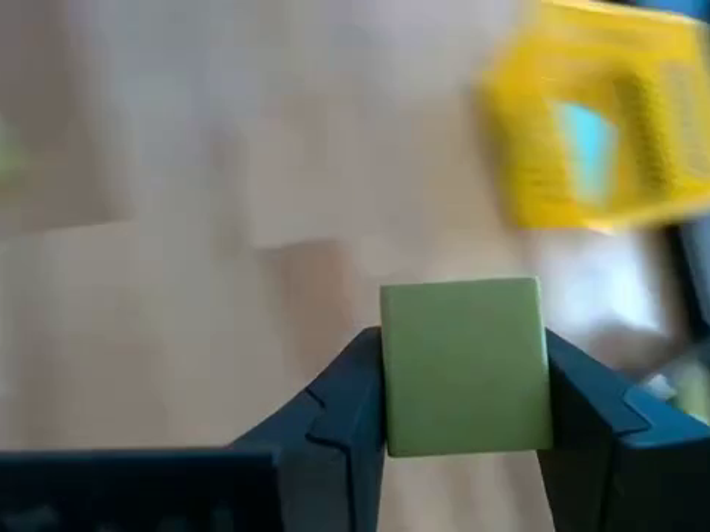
Q: is the spot at (235, 296) behind the spot at (651, 243) depth-wise
A: Nope.
Q: camera to the spot at (161, 268) longer than camera to the spot at (326, 42)?
A: Nope.
Q: Compute the norm of the vector from the spot at (676, 65) to the spot at (326, 42).
A: 8.9 inches.
Q: How far off is the spot at (161, 268) from the spot at (651, 243)?
A: 12.1 inches.
Q: The spot at (49, 376) further away than the spot at (676, 65)?
A: Nope.
Q: Checking: how far is the spot at (289, 319) from my camera right now?
A: 7.9 inches.
